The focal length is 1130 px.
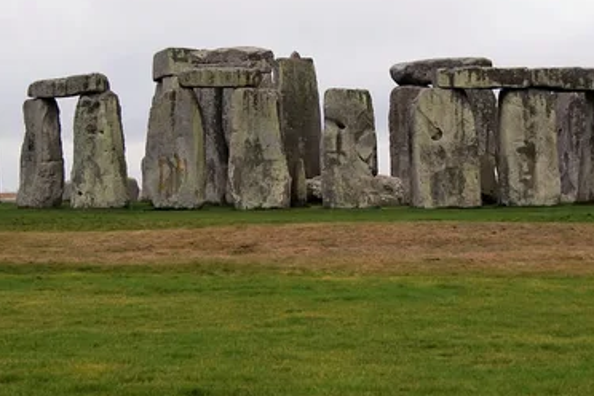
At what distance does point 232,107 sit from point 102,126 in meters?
3.16

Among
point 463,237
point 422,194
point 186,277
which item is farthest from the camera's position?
point 422,194

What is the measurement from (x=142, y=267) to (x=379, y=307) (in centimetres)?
539

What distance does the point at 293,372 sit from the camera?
27.3 ft

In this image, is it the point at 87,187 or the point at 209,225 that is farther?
the point at 87,187

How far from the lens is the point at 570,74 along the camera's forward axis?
2547cm

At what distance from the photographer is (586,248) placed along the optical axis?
17.3 metres

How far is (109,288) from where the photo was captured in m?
14.0

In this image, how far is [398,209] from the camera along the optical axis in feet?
79.1

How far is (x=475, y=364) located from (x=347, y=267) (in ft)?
23.9

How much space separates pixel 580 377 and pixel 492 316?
303cm

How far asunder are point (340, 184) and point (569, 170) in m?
6.60

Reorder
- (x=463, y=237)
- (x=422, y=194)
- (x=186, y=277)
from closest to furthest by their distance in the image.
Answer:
(x=186, y=277) → (x=463, y=237) → (x=422, y=194)

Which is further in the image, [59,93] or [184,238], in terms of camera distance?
[59,93]

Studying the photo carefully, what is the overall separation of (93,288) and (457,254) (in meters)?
5.71

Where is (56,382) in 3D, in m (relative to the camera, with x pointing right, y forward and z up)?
(-1.69, 8.07, -1.30)

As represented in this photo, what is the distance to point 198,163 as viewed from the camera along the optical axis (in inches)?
1003

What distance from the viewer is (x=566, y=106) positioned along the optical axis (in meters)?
28.1

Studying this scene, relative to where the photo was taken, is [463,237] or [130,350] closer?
[130,350]

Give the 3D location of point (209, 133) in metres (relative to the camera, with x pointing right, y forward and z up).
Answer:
(-2.18, 28.24, 1.62)

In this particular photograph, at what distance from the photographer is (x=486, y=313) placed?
11.3m

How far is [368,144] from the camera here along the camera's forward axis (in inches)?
985

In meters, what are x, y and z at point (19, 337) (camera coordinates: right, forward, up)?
(-2.45, 10.12, -1.23)
